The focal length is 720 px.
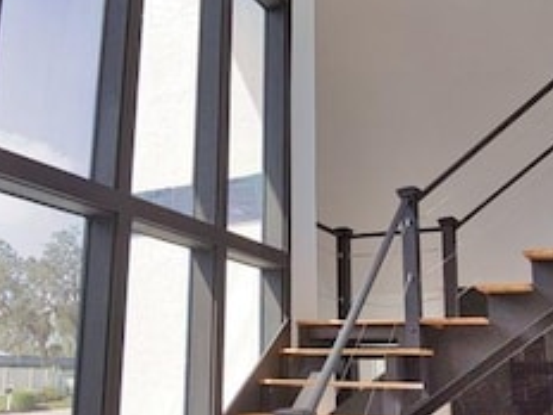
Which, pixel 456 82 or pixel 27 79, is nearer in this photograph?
pixel 27 79

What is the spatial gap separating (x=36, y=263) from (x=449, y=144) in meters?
4.50

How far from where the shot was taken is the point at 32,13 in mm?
2796

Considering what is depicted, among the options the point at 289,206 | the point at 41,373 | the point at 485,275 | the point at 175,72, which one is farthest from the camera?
the point at 485,275

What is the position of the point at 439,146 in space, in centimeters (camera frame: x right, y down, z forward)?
(141, -55, 644)

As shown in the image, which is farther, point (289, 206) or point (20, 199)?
point (289, 206)

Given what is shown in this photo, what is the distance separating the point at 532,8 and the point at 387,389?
12.4ft

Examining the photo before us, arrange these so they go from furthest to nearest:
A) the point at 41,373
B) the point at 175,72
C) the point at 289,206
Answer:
the point at 289,206 → the point at 175,72 → the point at 41,373

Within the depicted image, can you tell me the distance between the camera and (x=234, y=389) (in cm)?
381

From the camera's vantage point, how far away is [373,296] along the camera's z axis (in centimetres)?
639

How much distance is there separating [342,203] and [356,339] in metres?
2.49

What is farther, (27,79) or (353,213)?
(353,213)

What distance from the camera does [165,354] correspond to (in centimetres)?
336

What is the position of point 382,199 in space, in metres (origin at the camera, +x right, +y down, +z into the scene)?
(0.94, -0.09, 6.62)

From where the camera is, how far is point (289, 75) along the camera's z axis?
462 centimetres

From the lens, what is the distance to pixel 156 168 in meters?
3.46

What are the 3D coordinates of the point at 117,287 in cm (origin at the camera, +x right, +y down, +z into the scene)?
(-65, 32, 289)

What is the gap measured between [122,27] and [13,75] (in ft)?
2.12

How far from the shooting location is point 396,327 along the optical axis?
165 inches

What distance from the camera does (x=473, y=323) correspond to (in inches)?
153

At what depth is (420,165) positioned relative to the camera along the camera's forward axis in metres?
6.49

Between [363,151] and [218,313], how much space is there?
3.50 meters

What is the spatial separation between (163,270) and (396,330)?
1487 mm
